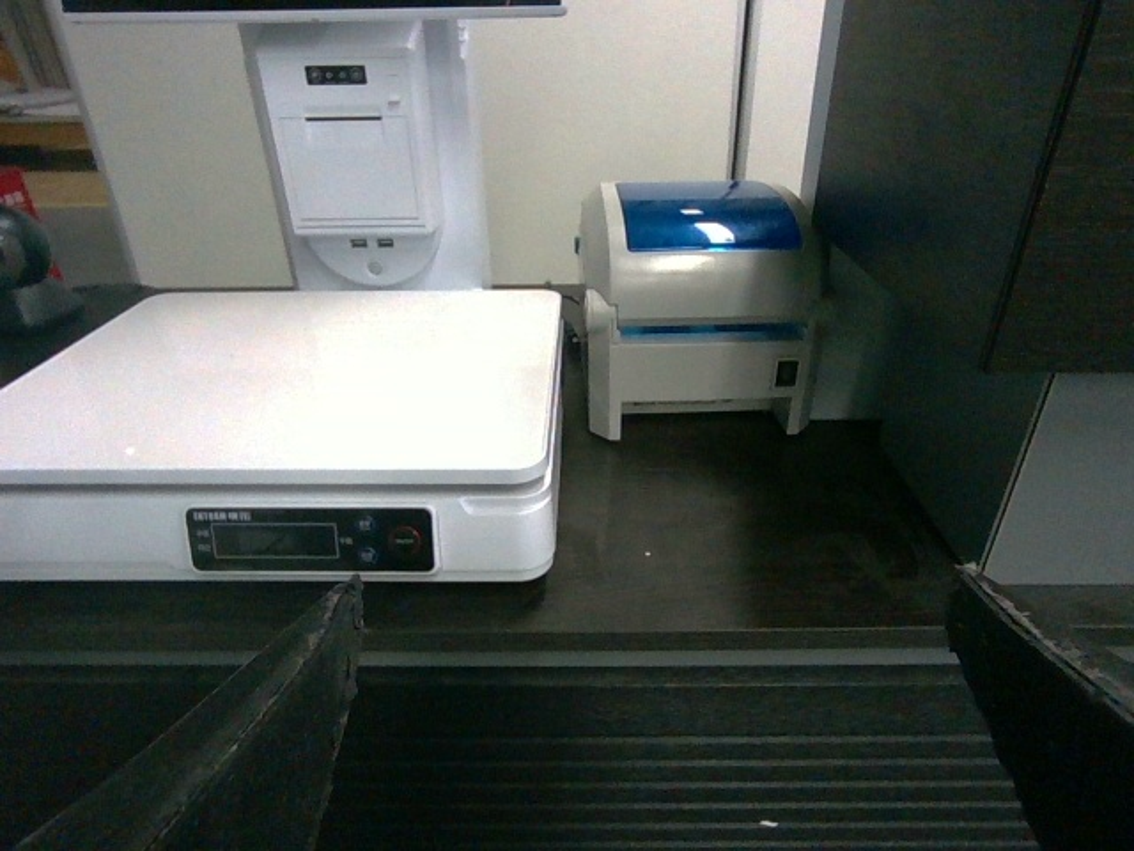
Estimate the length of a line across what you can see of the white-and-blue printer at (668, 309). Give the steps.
True size ≈ 16.4 cm
Edge pixels: (584, 311), (816, 307)
Size in the image = √((816 − 584)² + (311 − 307)²) = 232 px
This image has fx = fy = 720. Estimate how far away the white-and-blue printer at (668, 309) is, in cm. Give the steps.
Depth = focal length × true size / size in the image = 720 × 16.4 / 232 = 50.9 cm
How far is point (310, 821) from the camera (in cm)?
8.7
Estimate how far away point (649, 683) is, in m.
0.405
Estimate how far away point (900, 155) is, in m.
0.361
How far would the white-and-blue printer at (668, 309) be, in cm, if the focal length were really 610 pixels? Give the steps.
Depth = focal length × true size / size in the image = 610 × 16.4 / 232 = 43.1 cm
